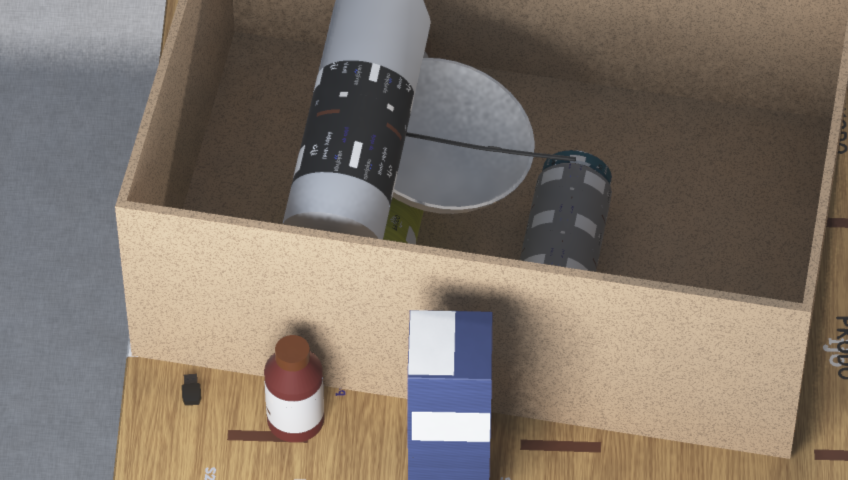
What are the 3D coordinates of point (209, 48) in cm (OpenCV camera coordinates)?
(-20.1, -17.9, 337.9)

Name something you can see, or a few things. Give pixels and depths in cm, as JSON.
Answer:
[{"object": "box", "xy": [449, 394], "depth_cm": 302.6}]

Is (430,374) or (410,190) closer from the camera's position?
(430,374)

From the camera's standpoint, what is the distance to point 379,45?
3176 millimetres

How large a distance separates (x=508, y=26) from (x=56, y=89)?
1.30 m

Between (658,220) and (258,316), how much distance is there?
1.357 ft

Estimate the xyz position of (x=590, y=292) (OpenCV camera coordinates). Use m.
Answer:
(0.141, 0.045, 3.062)

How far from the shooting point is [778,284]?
3314mm

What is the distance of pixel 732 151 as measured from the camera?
11.183 ft

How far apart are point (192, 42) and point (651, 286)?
52.1cm

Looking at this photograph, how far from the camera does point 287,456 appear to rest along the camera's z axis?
126.08 inches

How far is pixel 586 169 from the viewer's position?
330.8cm

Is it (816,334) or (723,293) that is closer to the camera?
(723,293)

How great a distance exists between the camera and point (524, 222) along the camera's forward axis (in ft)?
11.02

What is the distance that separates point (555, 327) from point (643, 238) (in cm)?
26.3

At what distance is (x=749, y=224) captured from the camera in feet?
11.01

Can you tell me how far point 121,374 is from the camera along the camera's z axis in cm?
432.6
